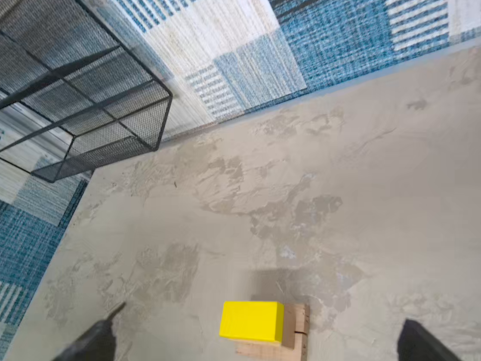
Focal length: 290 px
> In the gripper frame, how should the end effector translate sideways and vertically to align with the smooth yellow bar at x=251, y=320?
0.3 centimeters to the left / 14.6 centimeters down.
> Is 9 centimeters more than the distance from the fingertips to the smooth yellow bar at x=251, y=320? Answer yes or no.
No.
